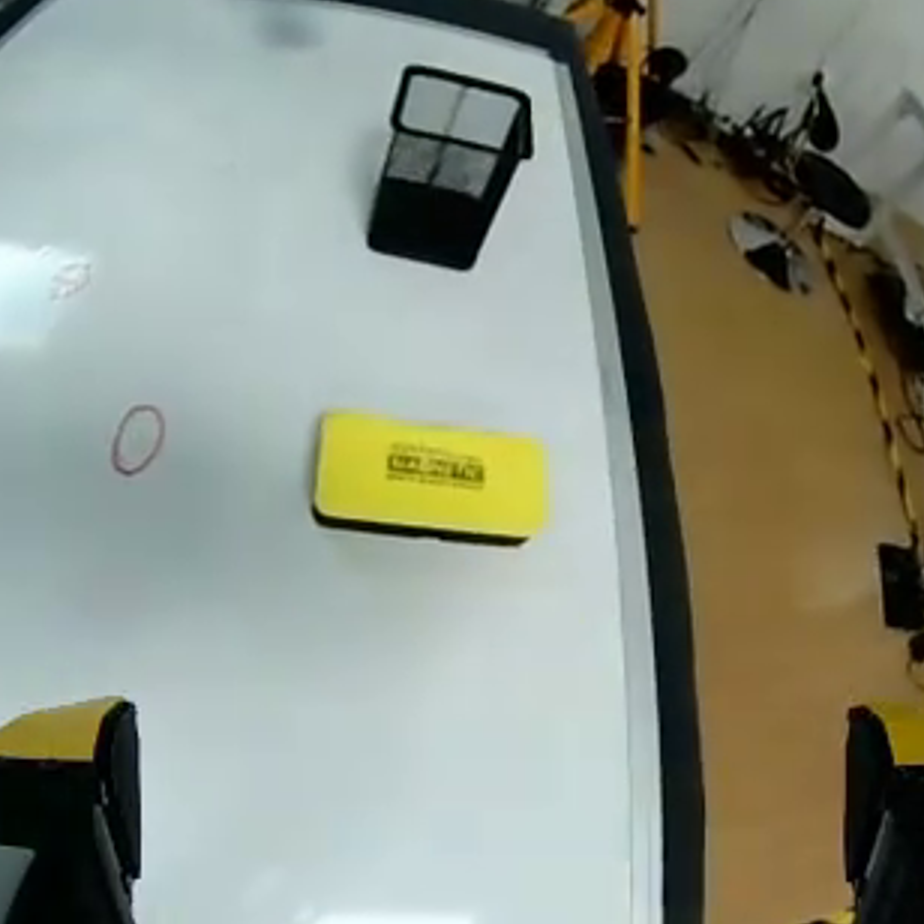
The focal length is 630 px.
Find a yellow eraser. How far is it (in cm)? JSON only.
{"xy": [400, 478], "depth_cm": 28.5}
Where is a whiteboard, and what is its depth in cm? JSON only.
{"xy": [13, 487], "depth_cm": 24.4}
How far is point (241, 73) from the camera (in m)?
0.436
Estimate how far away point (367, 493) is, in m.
0.279
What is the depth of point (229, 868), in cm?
20.3
